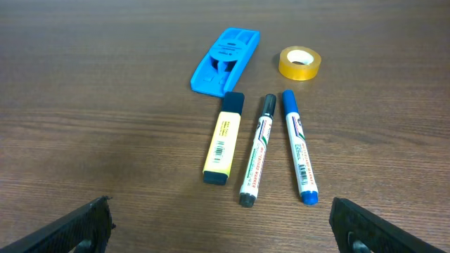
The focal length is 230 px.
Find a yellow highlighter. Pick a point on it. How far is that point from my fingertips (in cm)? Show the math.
Where the fingertips would meet: pixel (222, 209), depth ≈ 9.5 cm
Yellow highlighter: pixel (219, 158), depth ≈ 22.1 cm
Forward = object depth - fingertip depth = 22.1 - 9.5 = 12.6 cm
Right of the fingertips ≈ -0.3 cm
Down from the fingertips ≈ -0.3 cm
Total distance = sqrt(forward^2 + right^2 + down^2) = sqrt(12.6^2 + (-0.3)^2 + (-0.3)^2) = 12.6 cm
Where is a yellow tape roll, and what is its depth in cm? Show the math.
Location: (302, 71)
Opposite edges: (279, 61), (319, 65)
Apparent span = sqrt((319 - 279)^2 + (65 - 61)^2) = 40 px
Physical span ≈ 5.4 cm
Depth = focal length * physical span / apparent span = 230 * 5.4 / 40 = 31.1 cm
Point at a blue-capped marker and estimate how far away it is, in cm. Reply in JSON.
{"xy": [308, 190], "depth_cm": 20.0}
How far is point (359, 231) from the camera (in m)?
0.076
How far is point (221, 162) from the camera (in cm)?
21.8
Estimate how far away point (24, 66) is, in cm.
37.6
